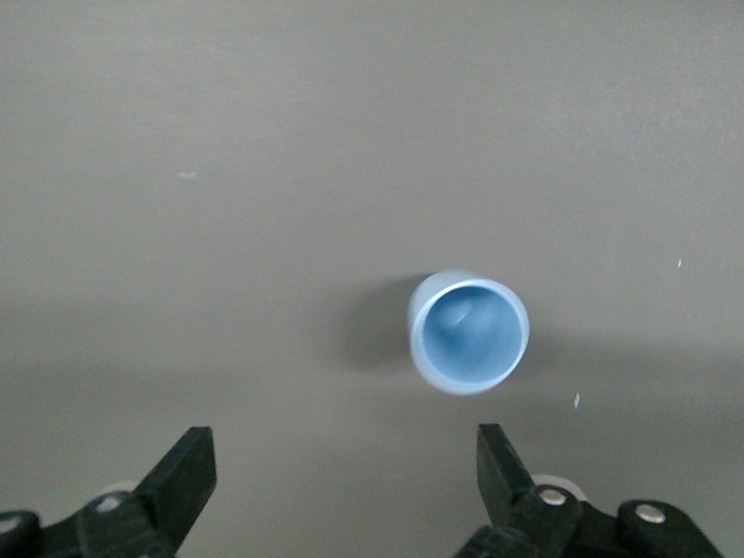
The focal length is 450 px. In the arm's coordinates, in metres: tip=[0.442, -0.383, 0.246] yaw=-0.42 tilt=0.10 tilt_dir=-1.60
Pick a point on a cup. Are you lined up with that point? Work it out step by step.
Cup: at (469, 324)
Spot straight below the gripper: (353, 303)
Offset right in the image ≈ 0.104 m
Offset up in the image ≈ -0.019 m
Image right, in the arm's axes = (cos(yaw), sin(yaw)) = (cos(-0.42), sin(-0.42)) = (0.913, -0.408)
Image up, in the arm's axes = (-sin(yaw), cos(yaw)) = (0.408, 0.913)
Move = offset right × image right + offset up × image up = 0.104 × (0.913, -0.408) + (-0.019) × (0.408, 0.913) = (0.087, -0.060) m
Target = tip + move = (0.442, -0.383) + (0.087, -0.060) = (0.529, -0.443) m
Distance to move = √(0.087² + (-0.060)²) = 0.106 m
Lined up (within 0.02 m)? 0.106 ≥ 0.02, so no
